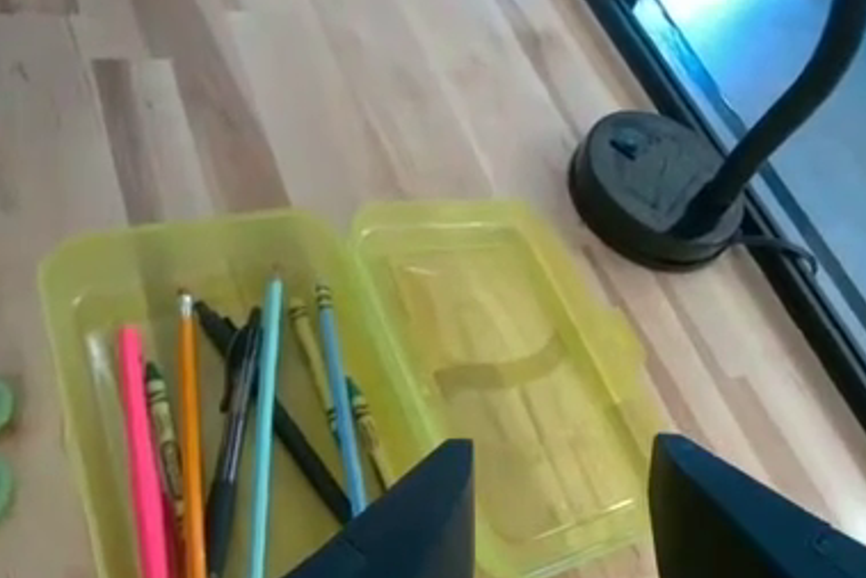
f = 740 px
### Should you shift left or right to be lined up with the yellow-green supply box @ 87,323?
Left.

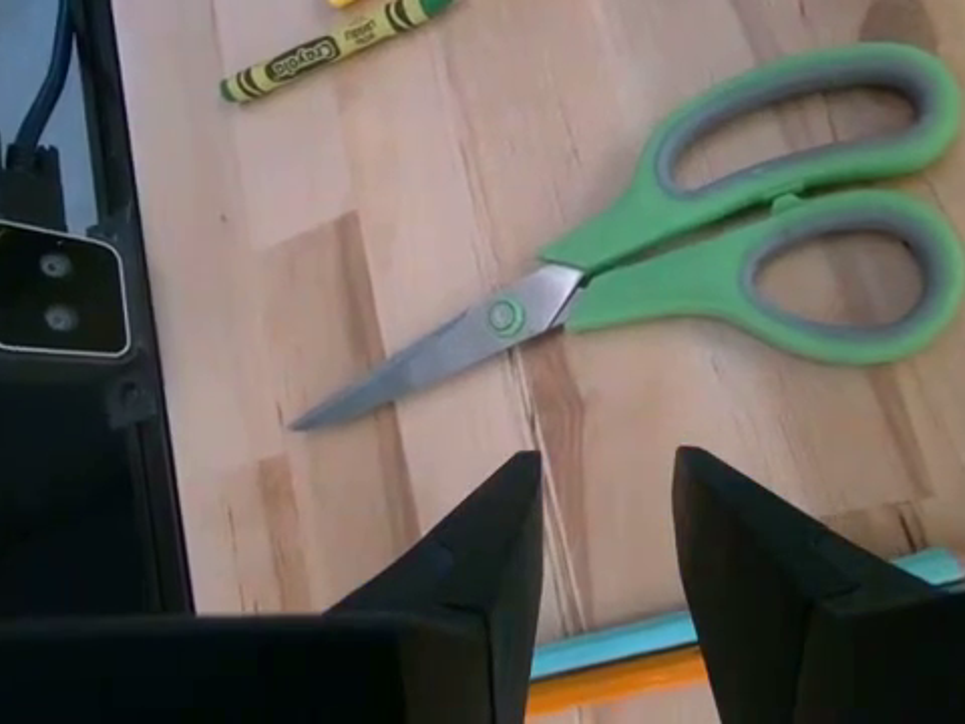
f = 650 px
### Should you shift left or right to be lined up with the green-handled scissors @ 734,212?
Right.

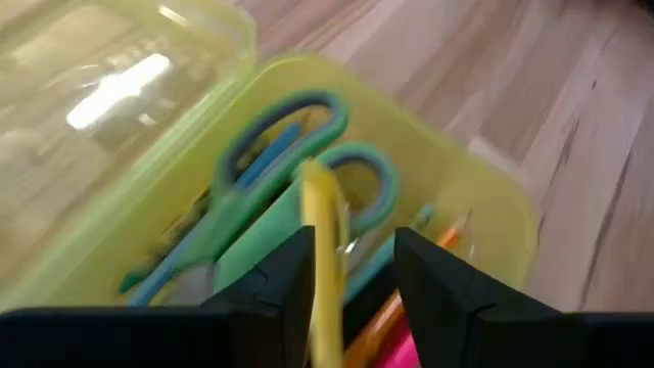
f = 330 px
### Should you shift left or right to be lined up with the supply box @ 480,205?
Right.

